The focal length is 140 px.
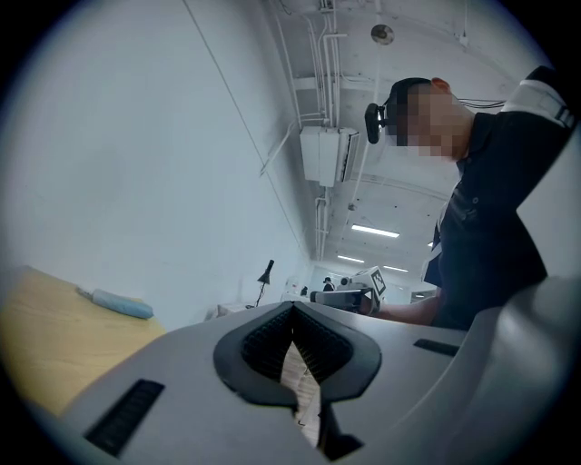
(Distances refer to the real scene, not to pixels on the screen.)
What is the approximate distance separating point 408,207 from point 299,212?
9.904 feet

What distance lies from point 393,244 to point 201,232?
668.7 cm

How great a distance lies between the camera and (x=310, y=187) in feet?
10.625

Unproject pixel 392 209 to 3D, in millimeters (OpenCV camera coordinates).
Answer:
(2907, -653, 3349)

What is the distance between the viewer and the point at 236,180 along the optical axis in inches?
41.87

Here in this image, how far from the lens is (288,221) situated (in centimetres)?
251.3

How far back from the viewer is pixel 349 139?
1.494m

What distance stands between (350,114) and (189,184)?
225.8cm

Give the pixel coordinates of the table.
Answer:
(45, 341)

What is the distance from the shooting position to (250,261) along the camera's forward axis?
1526 mm

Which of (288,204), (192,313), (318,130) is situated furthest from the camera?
(288,204)

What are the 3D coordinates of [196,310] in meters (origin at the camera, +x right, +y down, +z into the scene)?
(-0.726, 0.605, 0.857)

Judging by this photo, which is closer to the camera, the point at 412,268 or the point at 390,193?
the point at 390,193

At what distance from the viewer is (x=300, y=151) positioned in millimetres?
2340

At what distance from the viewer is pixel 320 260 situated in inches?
263.28

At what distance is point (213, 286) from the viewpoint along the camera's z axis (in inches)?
40.33

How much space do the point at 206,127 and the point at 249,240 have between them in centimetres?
108.0

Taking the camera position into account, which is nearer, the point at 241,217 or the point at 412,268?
the point at 241,217

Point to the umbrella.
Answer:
(121, 304)
